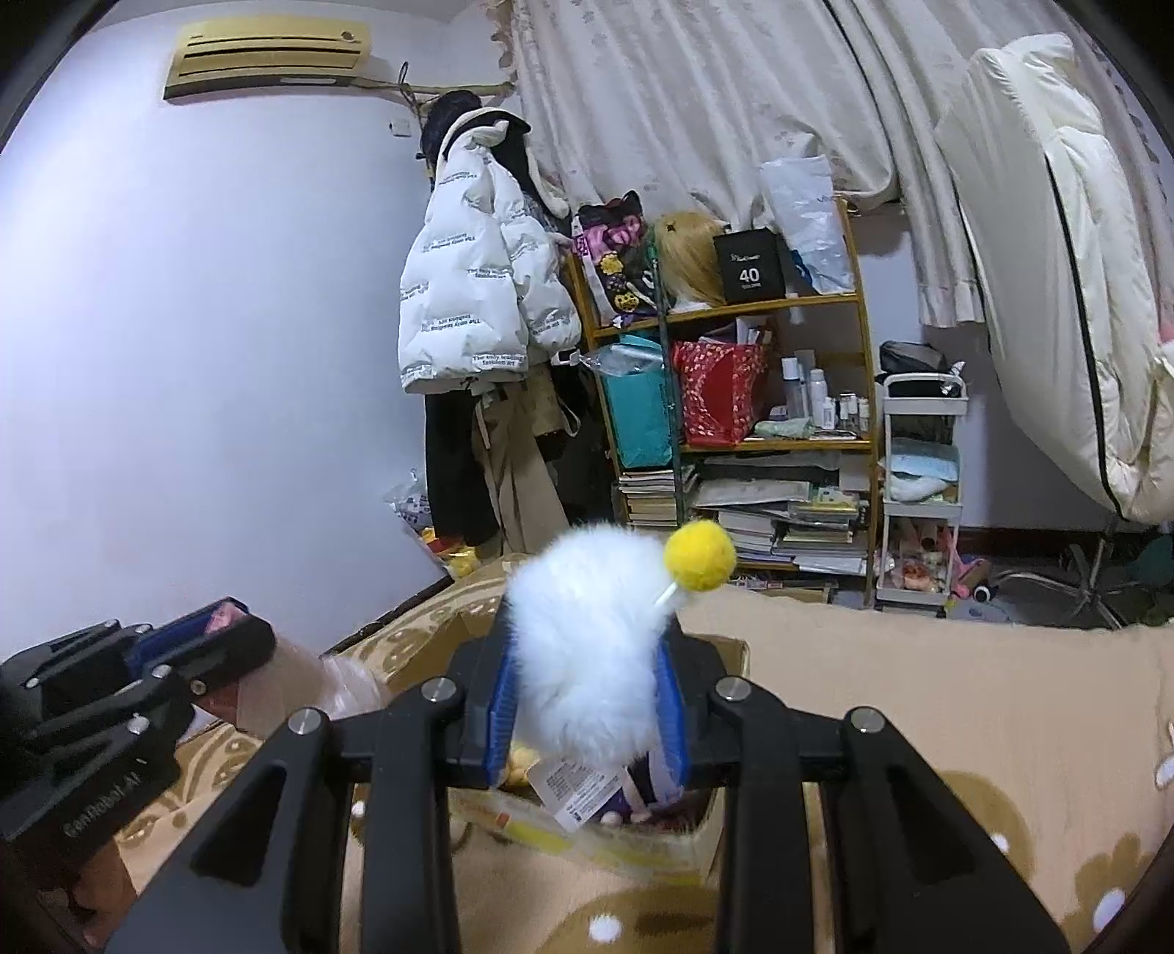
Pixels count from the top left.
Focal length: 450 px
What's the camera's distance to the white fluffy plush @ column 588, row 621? 98 mm or so.
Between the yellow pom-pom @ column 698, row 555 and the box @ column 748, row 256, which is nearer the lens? Going with the yellow pom-pom.
